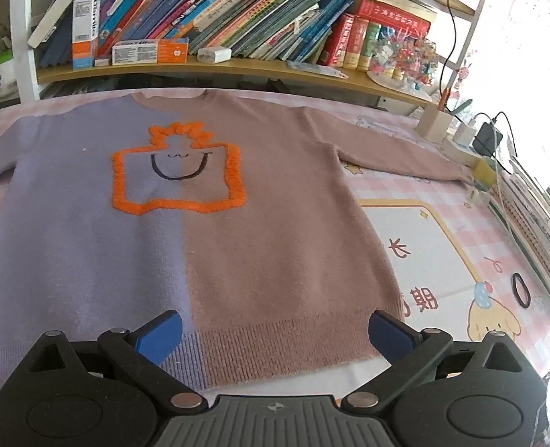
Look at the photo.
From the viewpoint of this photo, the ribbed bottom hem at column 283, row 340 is 0.196 m away.
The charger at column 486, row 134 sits 0.488 m from the camera.
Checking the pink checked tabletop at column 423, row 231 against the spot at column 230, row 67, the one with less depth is the pink checked tabletop at column 423, row 231.
